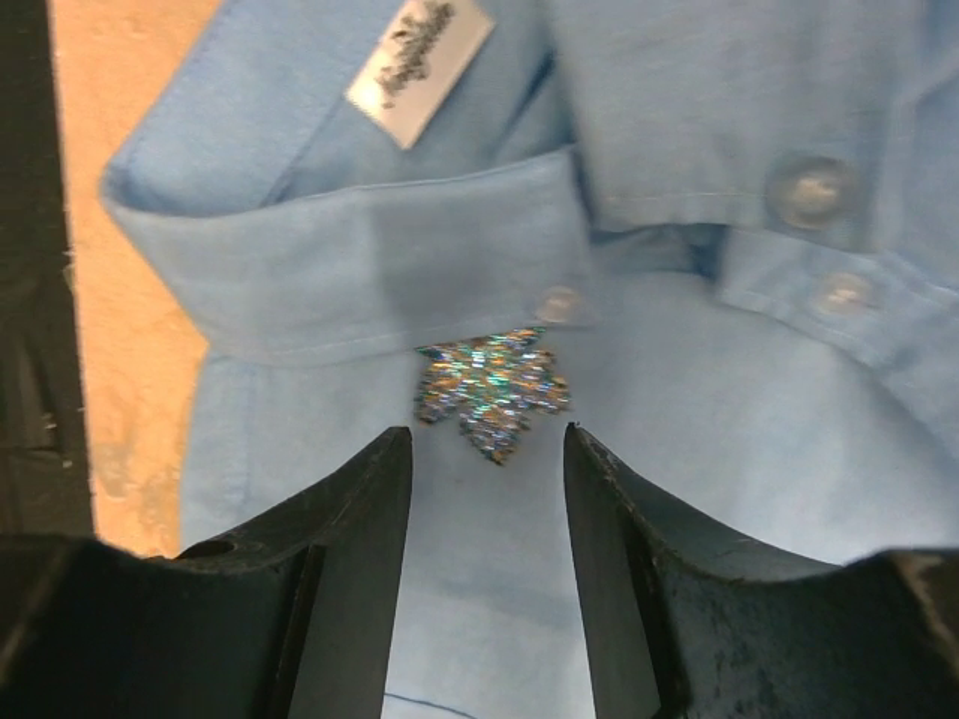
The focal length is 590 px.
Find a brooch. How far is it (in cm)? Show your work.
Position in the image: (495, 378)
Edges: (415, 413), (566, 386)
Span in the image = sqrt((566 - 415)^2 + (413 - 386)^2) = 153 px
Actual span ≈ 3.9 cm
Depth = focal length * actual span / span in the image = 590 * 3.9 / 153 = 15.0 cm
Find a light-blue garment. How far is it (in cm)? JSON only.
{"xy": [597, 161], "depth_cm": 9.1}
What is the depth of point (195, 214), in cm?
13.1
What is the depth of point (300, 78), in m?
0.125
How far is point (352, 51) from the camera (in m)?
0.122
